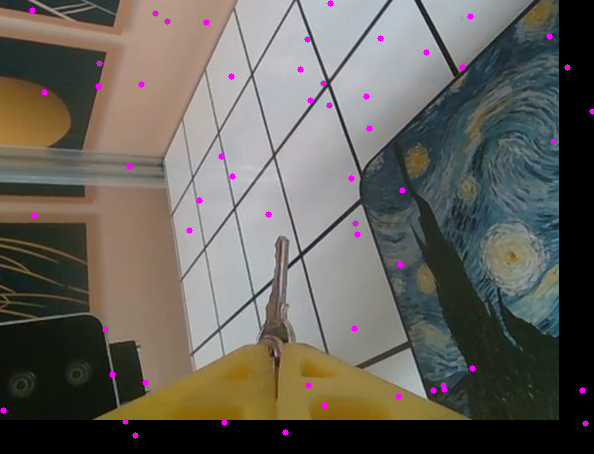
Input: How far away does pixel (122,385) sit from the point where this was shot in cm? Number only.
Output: 18.8
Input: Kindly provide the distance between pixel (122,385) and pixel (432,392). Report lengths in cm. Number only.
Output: 11.7
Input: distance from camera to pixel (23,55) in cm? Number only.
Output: 59.7
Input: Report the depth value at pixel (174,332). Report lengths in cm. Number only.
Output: 72.0
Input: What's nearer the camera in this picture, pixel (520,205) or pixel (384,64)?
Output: pixel (520,205)
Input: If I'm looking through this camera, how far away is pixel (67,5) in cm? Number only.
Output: 55.1
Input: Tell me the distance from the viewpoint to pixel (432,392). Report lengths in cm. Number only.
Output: 19.9
